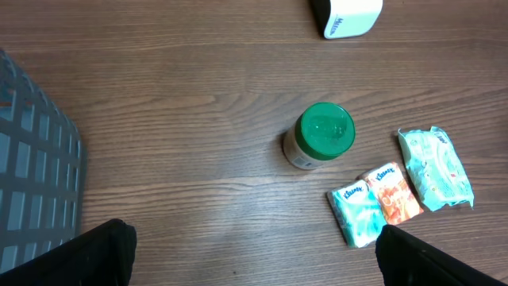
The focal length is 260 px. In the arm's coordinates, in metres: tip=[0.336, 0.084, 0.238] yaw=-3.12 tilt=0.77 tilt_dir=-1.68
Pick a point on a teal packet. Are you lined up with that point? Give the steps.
Teal packet: pixel (436, 171)
Where the gripper would land, going straight down: (228, 227)
Gap right in the picture ≈ 0.287 m
Gap up in the picture ≈ 0.076 m
Picture right, in the arm's axes = (cos(yaw), sin(yaw)) = (cos(-3.12), sin(-3.12)) = (-1.000, -0.022)
Picture up, in the arm's axes = (-sin(yaw), cos(yaw)) = (0.022, -1.000)
Move = gap right * picture right + gap up * picture up = 0.287 * (-1.000, -0.022) + 0.076 * (0.022, -1.000) = (-0.285, -0.082) m
Target = tip + move = (0.336, 0.084) + (-0.285, -0.082) = (0.051, 0.002) m
Distance to move = sqrt((-0.285)^2 + (-0.082)^2) = 0.297 m
Lined up (within 0.02 m)? 0.297 >= 0.02, so no
